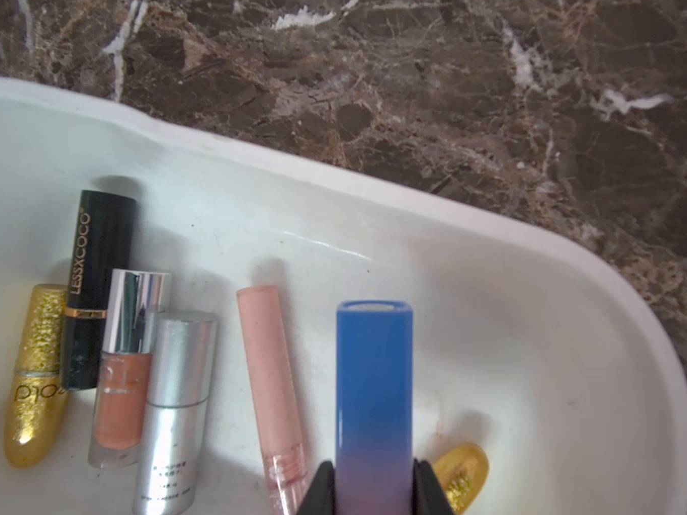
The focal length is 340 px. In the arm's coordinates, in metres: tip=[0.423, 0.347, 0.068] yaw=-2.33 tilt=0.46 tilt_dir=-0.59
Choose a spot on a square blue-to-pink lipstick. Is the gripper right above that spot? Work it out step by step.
Square blue-to-pink lipstick: pixel (374, 373)
Spot straight below the gripper: (373, 452)
Gap right in the image ≈ 0.001 m
Gap up in the image ≈ 0.024 m
Image right, in the arm's axes = (cos(yaw), sin(yaw)) = (cos(-2.33), sin(-2.33)) = (-0.688, -0.725)
Image up, in the arm's axes = (-sin(yaw), cos(yaw)) = (0.725, -0.688)
Move = gap right * image right + gap up * image up = 0.001 * (-0.688, -0.725) + 0.024 * (0.725, -0.688) = (0.017, -0.017) m
Goal = tip + move = (0.423, 0.347) + (0.017, -0.017) = (0.440, 0.330) m
Distance to move = sqrt(0.017^2 + (-0.017)^2) = 0.024 m
Lined up (within 0.02 m)? 0.024 >= 0.02, so no
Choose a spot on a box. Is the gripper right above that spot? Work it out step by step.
Box: pixel (573, 290)
Spot straight below the gripper: (373, 452)
Gap right in the image ≈ 0.052 m
Gap up in the image ≈ 0.042 m
Image right, in the arm's axes = (cos(yaw), sin(yaw)) = (cos(-2.33), sin(-2.33)) = (-0.688, -0.725)
Image up, in the arm's axes = (-sin(yaw), cos(yaw)) = (0.725, -0.688)
Move = gap right * image right + gap up * image up = 0.052 * (-0.688, -0.725) + 0.042 * (0.725, -0.688) = (-0.005, -0.067) m
Goal = tip + move = (0.423, 0.347) + (-0.005, -0.067) = (0.418, 0.280) m
Distance to move = sqrt((-0.005)^2 + (-0.067)^2) = 0.067 m
Lined up (within 0.02 m)? 0.067 >= 0.02, so no
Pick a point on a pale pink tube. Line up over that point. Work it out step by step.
Pale pink tube: pixel (268, 373)
Spot straight below the gripper: (373, 452)
Gap right in the image ≈ -0.047 m
Gap up in the image ≈ 0.005 m
Image right, in the arm's axes = (cos(yaw), sin(yaw)) = (cos(-2.33), sin(-2.33)) = (-0.688, -0.725)
Image up, in the arm's axes = (-sin(yaw), cos(yaw)) = (0.725, -0.688)
Move = gap right * image right + gap up * image up = -0.047 * (-0.688, -0.725) + 0.005 * (0.725, -0.688) = (0.036, 0.031) m
Goal = tip + move = (0.423, 0.347) + (0.036, 0.031) = (0.459, 0.378) m
Distance to move = sqrt(0.036^2 + 0.031^2) = 0.048 m
Lined up before the move (within 0.02 m)? 0.048 >= 0.02, so no
